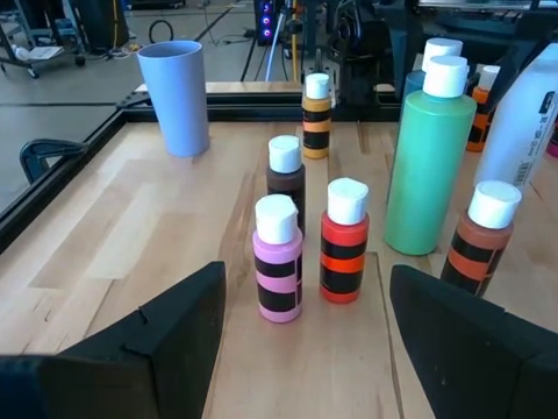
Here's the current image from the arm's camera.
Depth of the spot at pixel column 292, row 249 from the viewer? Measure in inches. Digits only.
10
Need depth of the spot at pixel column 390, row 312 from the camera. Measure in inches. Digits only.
11
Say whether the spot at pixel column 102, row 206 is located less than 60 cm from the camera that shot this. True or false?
true
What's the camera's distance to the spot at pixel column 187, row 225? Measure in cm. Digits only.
38
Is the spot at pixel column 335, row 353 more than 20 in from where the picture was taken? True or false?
false
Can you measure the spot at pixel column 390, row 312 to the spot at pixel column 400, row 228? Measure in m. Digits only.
0.08
